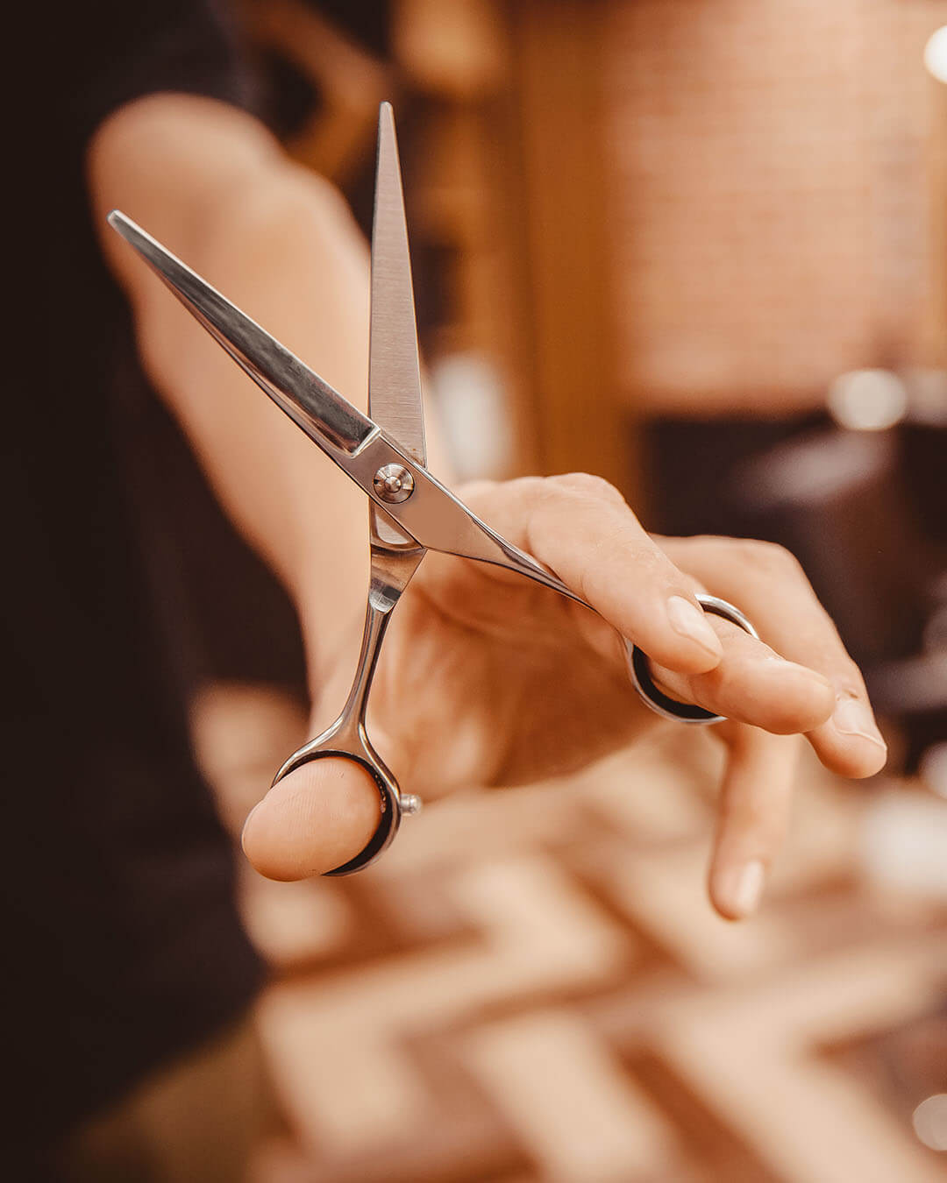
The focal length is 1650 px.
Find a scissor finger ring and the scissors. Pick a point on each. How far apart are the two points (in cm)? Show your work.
Scissor finger ring: pixel (665, 699), depth: about 34.7 cm
Scissors: pixel (381, 470), depth: about 35.4 cm
Difference in the image plane: about 7.7 cm
Depth difference = 35.4 - 34.7 = 0.7 cm
Distance = sqrt(difference in the image plane^2 + depth difference^2) = sqrt(7.7^2 + 0.7^2) = 7.7 cm
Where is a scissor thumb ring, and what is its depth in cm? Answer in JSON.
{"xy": [382, 784], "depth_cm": 34.9}
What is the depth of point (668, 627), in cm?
31.0
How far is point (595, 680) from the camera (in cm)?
37.6
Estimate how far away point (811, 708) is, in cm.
30.6
